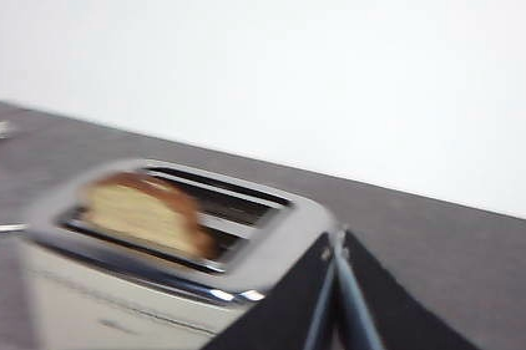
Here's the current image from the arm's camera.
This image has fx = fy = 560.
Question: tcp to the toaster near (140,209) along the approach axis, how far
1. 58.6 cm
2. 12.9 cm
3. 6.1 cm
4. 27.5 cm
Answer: 4. 27.5 cm

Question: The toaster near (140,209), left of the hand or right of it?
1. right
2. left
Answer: 2. left

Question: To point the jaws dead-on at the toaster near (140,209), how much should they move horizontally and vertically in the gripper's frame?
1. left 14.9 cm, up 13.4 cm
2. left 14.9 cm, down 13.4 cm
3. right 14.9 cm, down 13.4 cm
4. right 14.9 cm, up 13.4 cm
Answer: 2. left 14.9 cm, down 13.4 cm

